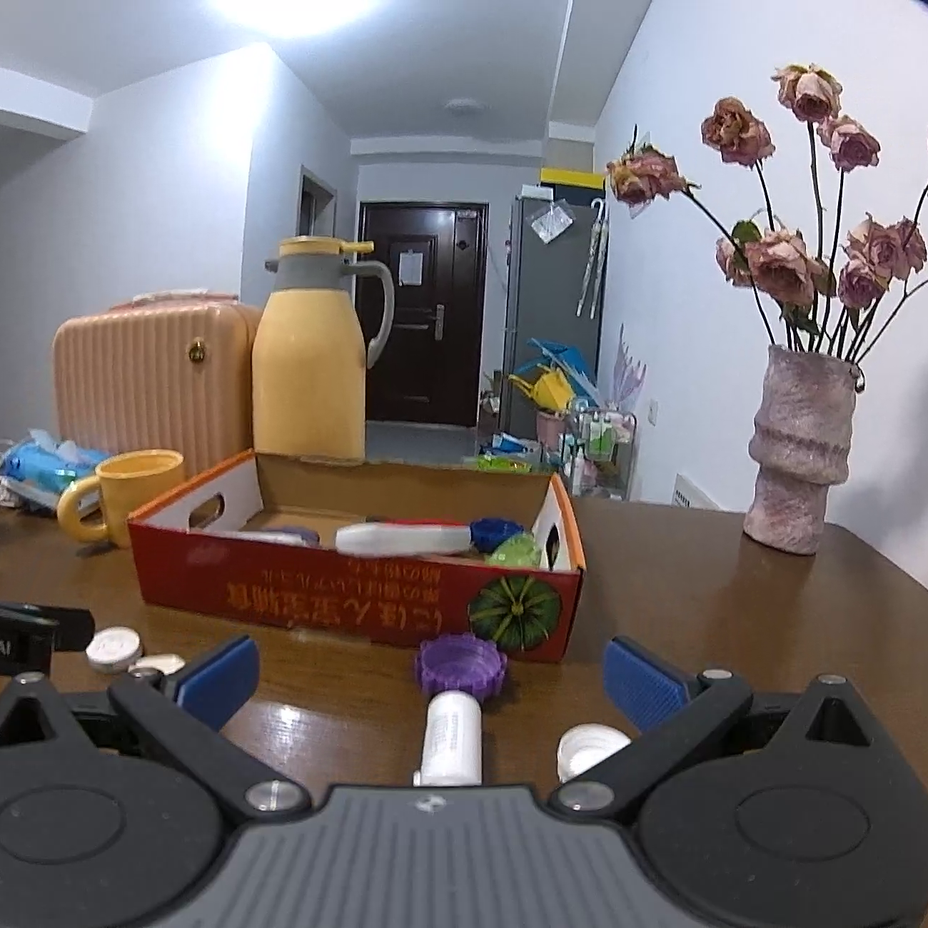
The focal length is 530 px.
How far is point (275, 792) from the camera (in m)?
0.06
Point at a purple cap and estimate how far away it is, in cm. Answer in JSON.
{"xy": [452, 662], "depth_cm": 30.8}
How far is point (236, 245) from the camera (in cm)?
247.9
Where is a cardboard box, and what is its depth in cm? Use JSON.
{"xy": [393, 600], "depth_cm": 33.7}
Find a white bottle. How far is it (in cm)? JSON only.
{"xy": [452, 739], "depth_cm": 23.6}
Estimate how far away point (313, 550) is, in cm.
33.0
